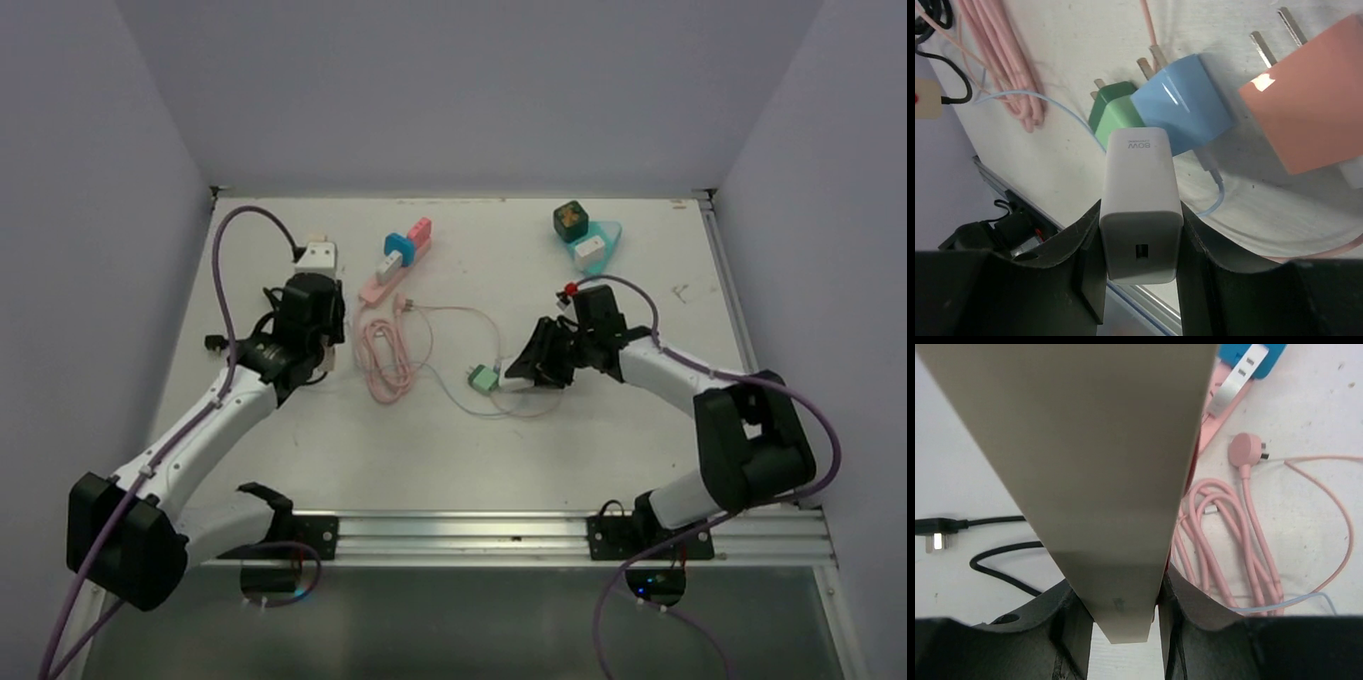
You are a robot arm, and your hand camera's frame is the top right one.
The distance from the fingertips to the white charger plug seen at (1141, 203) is 4 cm.
